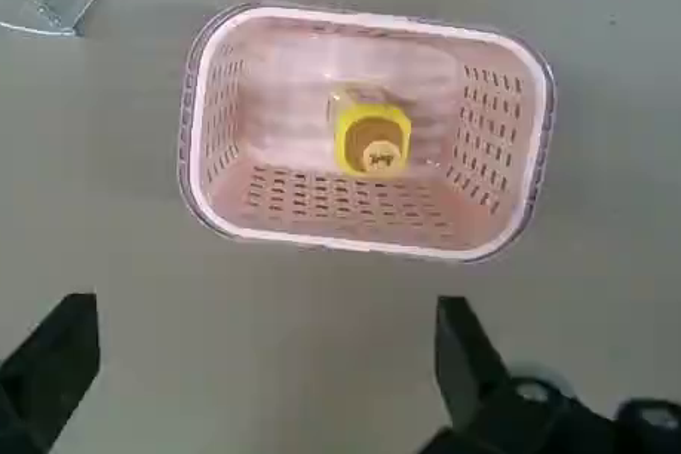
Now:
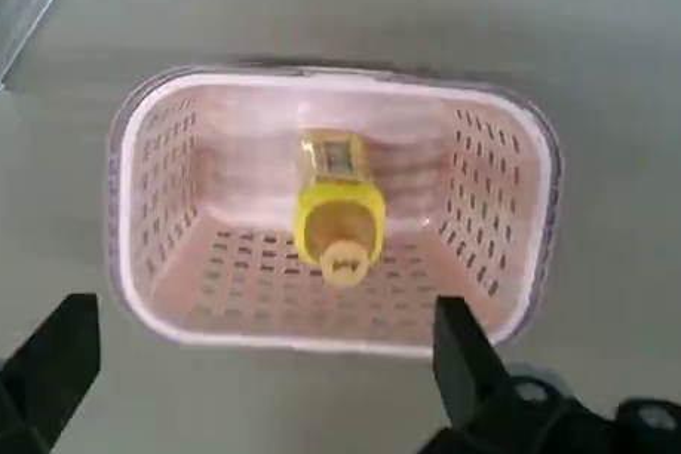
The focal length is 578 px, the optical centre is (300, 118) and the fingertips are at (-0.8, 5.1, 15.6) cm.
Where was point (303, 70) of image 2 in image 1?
[347, 11]
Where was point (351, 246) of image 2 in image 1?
[386, 145]
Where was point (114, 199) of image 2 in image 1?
[189, 109]
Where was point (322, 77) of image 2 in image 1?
[364, 16]
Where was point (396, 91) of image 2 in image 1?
[425, 31]
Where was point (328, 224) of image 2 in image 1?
[365, 134]
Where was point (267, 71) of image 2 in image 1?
[321, 9]
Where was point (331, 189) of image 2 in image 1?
[366, 109]
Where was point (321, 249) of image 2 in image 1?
[360, 151]
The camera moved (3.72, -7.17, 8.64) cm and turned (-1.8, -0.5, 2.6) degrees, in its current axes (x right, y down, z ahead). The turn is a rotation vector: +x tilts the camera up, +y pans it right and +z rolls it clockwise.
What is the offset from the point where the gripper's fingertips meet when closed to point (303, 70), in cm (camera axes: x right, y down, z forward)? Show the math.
Match in image 1: (347, 11)
Lens distortion: small
Without the rotation = (347, 11) rotated by (1.8, 0.5, -2.6) degrees = (347, -10)
Shift in y = -10 − 70 = -80 px
Pixels from centre = -10 − 118 = -128 px
Depth = (focal length × move down − pixels from centre × move ahead) ÷ shift = (578 × (-7.17) − (-128) × 8.64) ÷ (-80) = (-4144.26 − (-1105.92)) ÷ (-80) = -3038.34 ÷ (-80) = 38.0 cm
Right of the camera = (x − centre x) × depth ÷ focal length = (303 − 300) × 38.0 ÷ 578 = 0.2 cm
Down from the camera = (y − centre y) × depth ÷ focal length = (70 − 118) × 38.0 ÷ 578 = -3.2 cm
From the fingertips = (right, down, depth) − fingertips = (0.2, -3.2, 38.0) − (-0.8, 5.1, 15.6) = (1.0, -8.3, 22.4) cm
Is that point where the fingertips would close? no
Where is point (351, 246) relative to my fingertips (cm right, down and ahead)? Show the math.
Match in image 1: (386, 145)
Lens distortion: small
Without the rotation = (386, 145) rotated by (1.8, 0.5, -2.6) degrees = (392, 123)
Shift in y = 123 − 246 = -123 px
Pixels from centre = 123 − 118 = 5 px
Depth = (focal length × move down − pixels from centre × move ahead) ÷ shift = (578 × (-7.17) − 5 × 8.64) ÷ (-123) = (-4144.26 − 43.2) ÷ (-123) = -4187.46 ÷ (-123) = 34.0 cm
Right of the camera = (x − centre x) × depth ÷ focal length = (351 − 300) × 34.0 ÷ 578 = 3.0 cm
Down from the camera = (y − centre y) × depth ÷ focal length = (246 − 118) × 34.0 ÷ 578 = 7.5 cm
From the fingertips = (right, down, depth) − fingertips = (3.0, 7.5, 34.0) − (-0.8, 5.1, 15.6) = (3.8, 2.4, 18.4) cm
Is that point where the fingertips would close? no
